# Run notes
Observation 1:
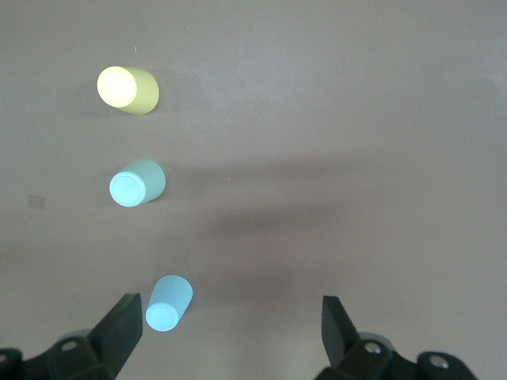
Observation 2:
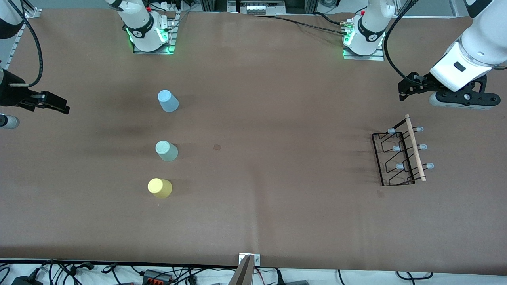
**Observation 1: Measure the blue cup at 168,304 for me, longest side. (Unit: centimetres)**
~10.3 cm

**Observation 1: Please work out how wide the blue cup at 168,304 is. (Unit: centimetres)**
~6.7 cm

